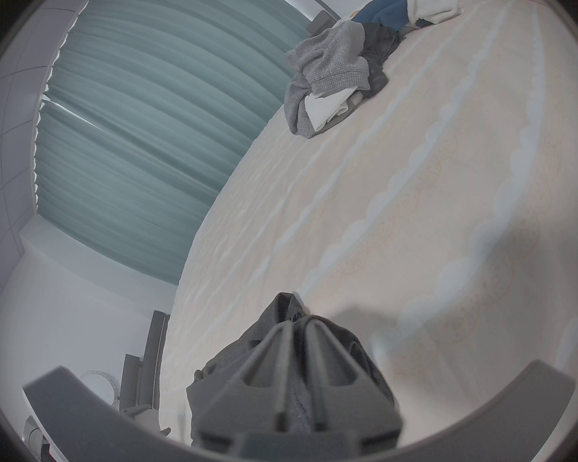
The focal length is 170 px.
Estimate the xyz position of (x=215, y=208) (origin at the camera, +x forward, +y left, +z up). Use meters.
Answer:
(1.003, 0.451, 0.136)

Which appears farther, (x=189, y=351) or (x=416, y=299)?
(x=189, y=351)

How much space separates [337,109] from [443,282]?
10.12 inches

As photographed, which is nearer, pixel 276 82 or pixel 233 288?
pixel 233 288

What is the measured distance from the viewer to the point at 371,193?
0.449 feet

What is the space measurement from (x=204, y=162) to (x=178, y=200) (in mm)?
497

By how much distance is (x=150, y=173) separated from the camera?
130.3cm

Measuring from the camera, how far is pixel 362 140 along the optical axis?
176 mm

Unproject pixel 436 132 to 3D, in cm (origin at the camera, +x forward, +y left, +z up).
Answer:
(10.2, -12.3, 8.3)

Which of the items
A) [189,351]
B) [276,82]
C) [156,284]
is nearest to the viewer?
[189,351]

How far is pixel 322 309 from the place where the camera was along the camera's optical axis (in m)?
0.127

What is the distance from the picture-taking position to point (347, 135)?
0.673 ft

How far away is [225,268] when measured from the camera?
1.152ft

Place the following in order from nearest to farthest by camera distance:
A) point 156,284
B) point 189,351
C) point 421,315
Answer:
point 421,315 < point 189,351 < point 156,284

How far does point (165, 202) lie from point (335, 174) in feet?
6.124

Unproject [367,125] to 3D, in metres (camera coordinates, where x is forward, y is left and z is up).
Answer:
(0.179, -0.096, 0.130)

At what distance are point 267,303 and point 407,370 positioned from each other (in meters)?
0.150

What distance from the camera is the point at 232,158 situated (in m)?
1.408

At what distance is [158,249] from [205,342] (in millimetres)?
2092

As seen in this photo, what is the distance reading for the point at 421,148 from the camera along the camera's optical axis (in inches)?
4.37

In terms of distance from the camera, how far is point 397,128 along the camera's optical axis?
5.48 inches

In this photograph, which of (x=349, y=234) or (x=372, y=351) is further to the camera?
(x=349, y=234)

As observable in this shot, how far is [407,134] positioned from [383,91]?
0.125 metres
